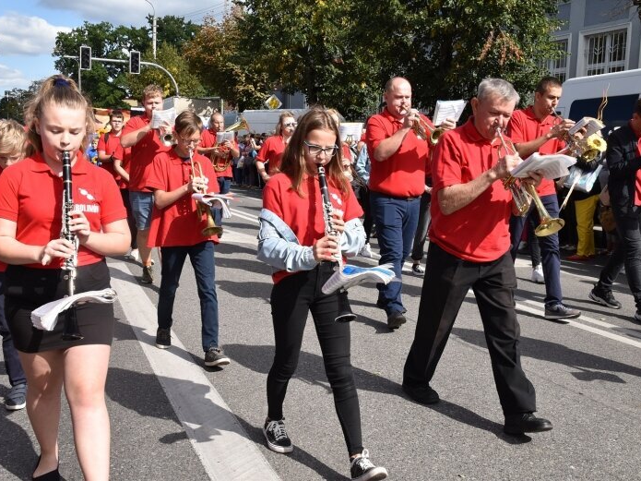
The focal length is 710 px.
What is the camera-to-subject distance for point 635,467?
3.53 meters

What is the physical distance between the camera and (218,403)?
14.0 ft

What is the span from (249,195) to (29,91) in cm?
1837

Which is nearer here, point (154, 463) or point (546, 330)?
point (154, 463)

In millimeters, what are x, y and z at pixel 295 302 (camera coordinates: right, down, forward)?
(-118, 293, 3363)

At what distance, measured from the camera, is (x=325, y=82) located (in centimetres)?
2487

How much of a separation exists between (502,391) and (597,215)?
7649 millimetres

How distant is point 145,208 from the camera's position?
25.8 feet

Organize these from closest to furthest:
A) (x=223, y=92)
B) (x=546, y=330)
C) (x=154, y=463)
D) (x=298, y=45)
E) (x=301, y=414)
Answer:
(x=154, y=463), (x=301, y=414), (x=546, y=330), (x=298, y=45), (x=223, y=92)

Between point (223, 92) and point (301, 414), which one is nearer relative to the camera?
point (301, 414)

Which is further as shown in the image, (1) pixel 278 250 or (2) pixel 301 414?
(2) pixel 301 414

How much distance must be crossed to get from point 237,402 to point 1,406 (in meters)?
1.42

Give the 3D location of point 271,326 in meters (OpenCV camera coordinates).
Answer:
(-0.42, 0.73, 6.07)

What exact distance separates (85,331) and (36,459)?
115 centimetres

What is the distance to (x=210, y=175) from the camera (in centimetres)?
545

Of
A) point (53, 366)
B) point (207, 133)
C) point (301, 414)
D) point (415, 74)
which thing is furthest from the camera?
point (415, 74)

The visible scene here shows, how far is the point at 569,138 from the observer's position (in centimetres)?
540

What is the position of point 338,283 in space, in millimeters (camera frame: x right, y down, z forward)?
(74, 183, 2995)

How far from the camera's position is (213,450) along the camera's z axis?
143 inches

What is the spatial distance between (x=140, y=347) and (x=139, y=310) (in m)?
1.23

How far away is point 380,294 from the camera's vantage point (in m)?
6.43

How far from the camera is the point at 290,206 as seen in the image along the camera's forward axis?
11.0 feet

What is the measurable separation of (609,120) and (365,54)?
35.3 feet
